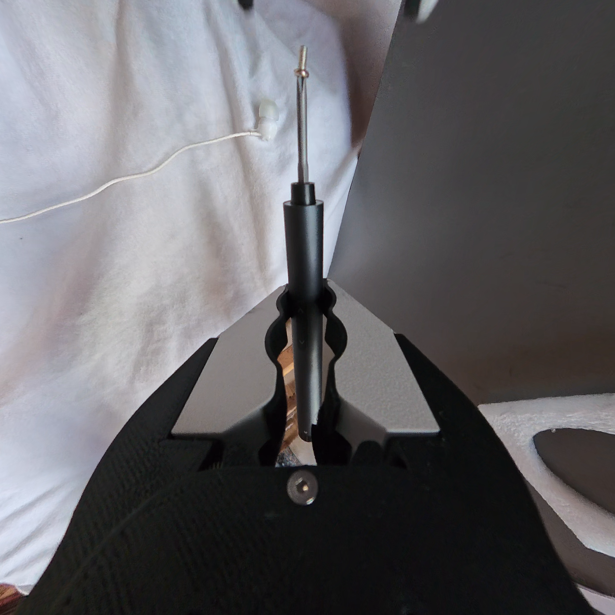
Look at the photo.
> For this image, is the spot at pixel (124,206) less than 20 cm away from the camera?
yes
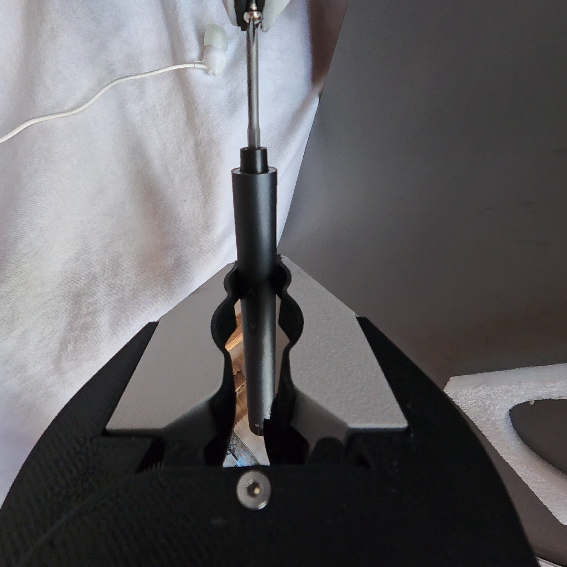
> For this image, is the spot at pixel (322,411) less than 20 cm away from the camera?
yes
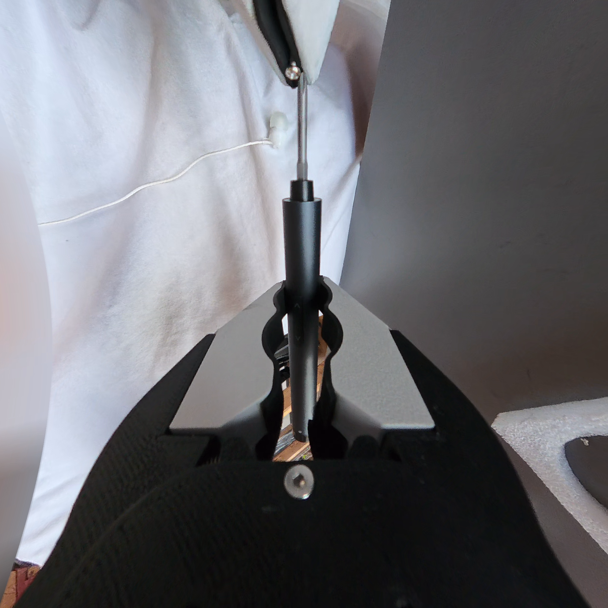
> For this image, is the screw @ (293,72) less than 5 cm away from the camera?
no
